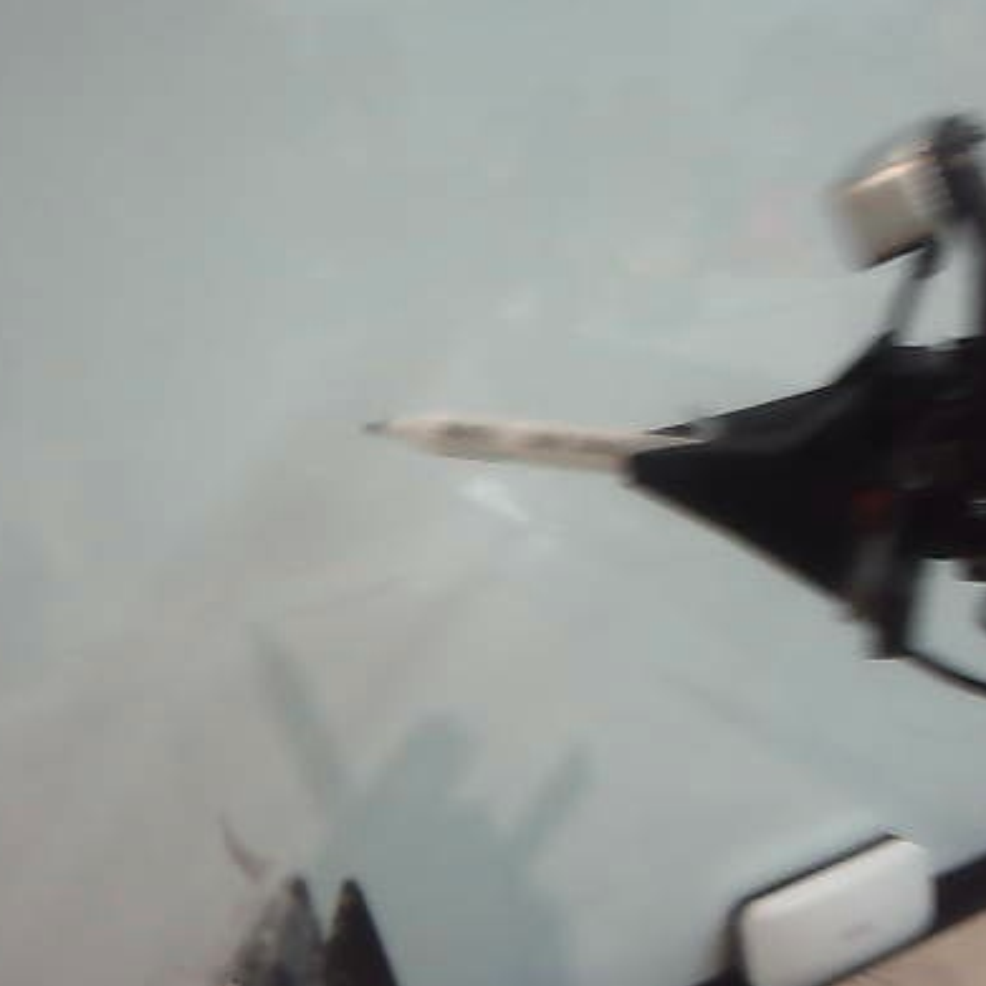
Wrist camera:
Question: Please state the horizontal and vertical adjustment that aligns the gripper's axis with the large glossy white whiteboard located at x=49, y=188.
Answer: 0.147 metres left, 0.048 metres down

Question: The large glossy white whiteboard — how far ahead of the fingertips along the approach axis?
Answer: 0.393 metres

